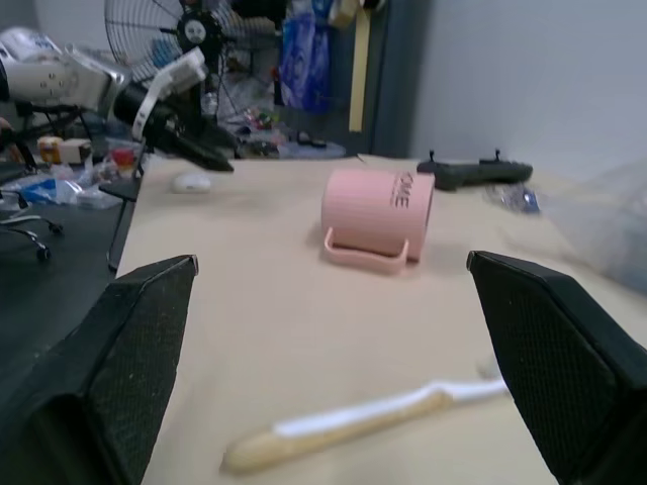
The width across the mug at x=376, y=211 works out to 0.092 m.
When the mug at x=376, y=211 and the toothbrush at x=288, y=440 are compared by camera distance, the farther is the mug.
